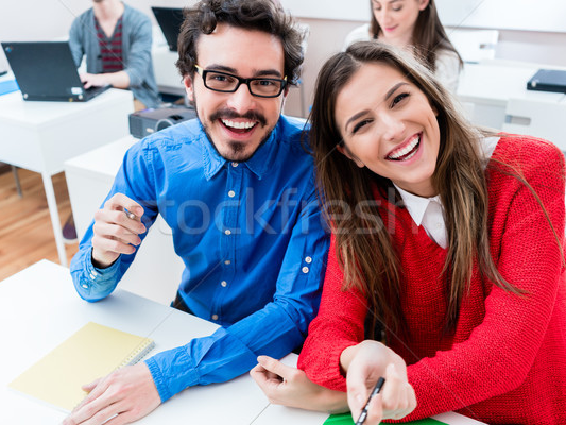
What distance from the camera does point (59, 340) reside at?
1.02 metres

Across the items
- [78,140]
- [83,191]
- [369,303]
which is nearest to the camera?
[369,303]

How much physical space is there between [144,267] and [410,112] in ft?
3.84

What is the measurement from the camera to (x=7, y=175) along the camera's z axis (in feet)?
11.4

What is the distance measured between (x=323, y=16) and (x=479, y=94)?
195cm

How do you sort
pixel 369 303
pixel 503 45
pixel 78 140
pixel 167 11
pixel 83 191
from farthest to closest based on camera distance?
pixel 503 45 → pixel 167 11 → pixel 78 140 → pixel 83 191 → pixel 369 303

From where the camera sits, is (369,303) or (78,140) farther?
(78,140)

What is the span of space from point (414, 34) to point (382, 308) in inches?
70.5

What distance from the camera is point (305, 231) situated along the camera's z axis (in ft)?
3.70

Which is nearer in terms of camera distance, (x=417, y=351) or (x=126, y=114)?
(x=417, y=351)

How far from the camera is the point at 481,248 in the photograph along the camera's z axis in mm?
986

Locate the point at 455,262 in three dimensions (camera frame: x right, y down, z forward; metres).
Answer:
(0.31, 0.09, 1.00)

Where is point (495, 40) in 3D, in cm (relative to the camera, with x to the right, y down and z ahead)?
(128, -104, 334)

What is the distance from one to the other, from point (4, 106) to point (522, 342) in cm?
221

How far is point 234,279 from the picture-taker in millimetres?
1267

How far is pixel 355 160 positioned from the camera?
1.07 m

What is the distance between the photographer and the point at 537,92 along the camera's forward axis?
94.2 inches

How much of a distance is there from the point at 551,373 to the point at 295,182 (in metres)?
0.62

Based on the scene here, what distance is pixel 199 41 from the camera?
116 cm

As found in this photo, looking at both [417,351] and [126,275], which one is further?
[126,275]

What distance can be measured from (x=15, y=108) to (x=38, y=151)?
10.8 inches

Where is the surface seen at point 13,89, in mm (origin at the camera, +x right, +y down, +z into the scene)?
(-1260, -573, 2529)

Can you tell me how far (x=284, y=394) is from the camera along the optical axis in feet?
2.81
